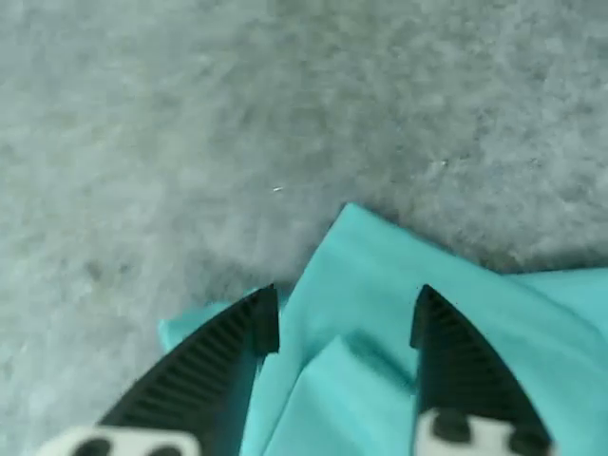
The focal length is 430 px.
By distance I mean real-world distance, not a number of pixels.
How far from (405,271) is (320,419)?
0.227 feet

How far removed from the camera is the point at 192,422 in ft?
0.265

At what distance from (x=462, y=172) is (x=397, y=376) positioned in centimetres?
8.3

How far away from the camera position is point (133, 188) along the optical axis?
0.169 m

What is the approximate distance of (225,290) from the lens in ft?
0.570

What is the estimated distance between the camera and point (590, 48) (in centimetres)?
15.2

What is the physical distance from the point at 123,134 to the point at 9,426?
0.463 feet

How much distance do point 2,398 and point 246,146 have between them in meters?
0.155

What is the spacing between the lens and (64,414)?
0.616 feet

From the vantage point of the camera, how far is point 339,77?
0.517 feet

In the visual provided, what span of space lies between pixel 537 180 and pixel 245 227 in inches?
4.39

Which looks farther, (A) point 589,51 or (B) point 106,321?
(B) point 106,321

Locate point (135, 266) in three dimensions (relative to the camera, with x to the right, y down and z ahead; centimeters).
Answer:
(-6.8, 1.5, 17.4)

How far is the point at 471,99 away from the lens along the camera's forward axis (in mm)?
156

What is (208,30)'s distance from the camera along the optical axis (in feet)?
0.517

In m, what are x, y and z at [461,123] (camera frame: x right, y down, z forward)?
(0.058, -0.039, 0.158)

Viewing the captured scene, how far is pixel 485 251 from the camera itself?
165 mm

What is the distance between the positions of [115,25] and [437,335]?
15.4cm

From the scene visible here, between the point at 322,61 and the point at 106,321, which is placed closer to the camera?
the point at 322,61

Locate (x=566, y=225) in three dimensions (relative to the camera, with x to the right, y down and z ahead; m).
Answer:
(0.100, -0.001, 0.162)
